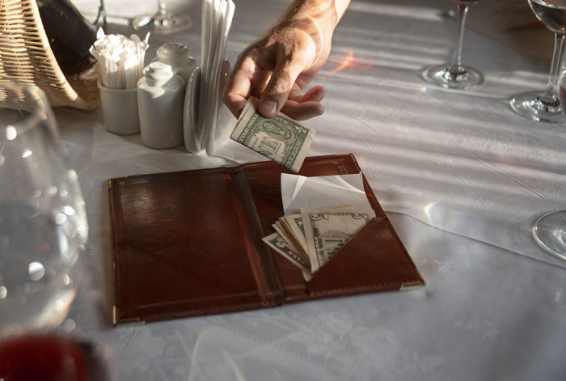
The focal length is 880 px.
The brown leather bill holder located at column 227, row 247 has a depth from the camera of 71.4 cm.
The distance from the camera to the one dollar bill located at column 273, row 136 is 79.7 cm.
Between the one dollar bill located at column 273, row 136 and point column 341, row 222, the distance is 11.3 cm.
